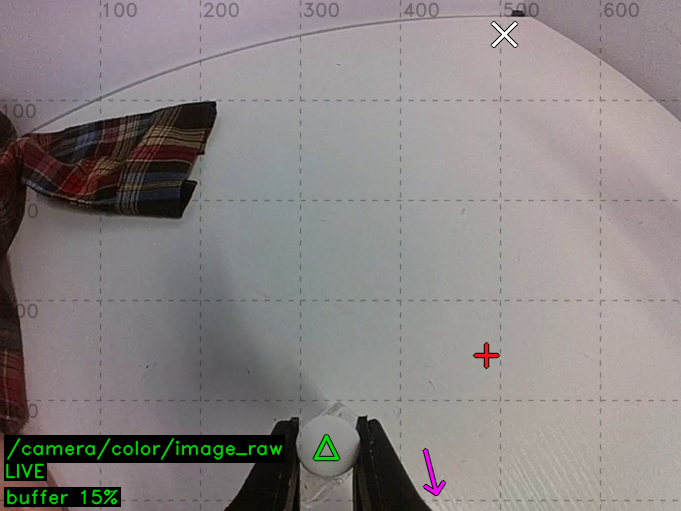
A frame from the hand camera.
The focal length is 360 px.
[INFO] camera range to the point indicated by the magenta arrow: 13.7 centimetres
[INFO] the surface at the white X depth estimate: 44.8 centimetres
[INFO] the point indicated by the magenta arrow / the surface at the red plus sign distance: 7.7 centimetres
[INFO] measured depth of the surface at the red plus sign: 17.7 centimetres
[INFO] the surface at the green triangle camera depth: 7.6 centimetres
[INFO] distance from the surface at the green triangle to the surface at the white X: 59.4 centimetres
